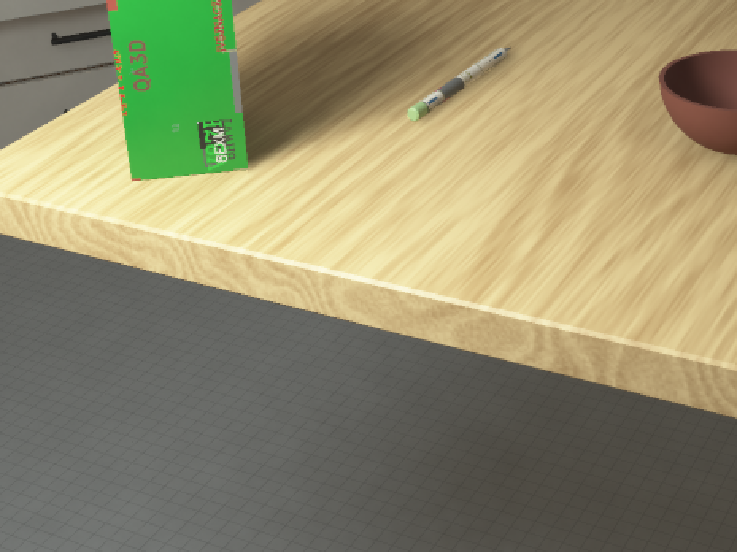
Depth-wise, of the point at (97,34) and the point at (335,91), the nearer is the point at (335,91).
Relative to the camera, the box @ (172,24) sits at a depth of 844 millimeters.
distance from the pen @ (456,84) to the box @ (172,24) is roughly 214 millimeters
Comparing how far the point at (124,5) and the pen @ (456,84) are from the camera, the farther is the pen @ (456,84).
The camera is separated from the point at (15,135) by 2409 millimeters.
In terms of distance to the camera, between the point at (192,383) and the point at (127,48) the larger belongs to the point at (192,383).
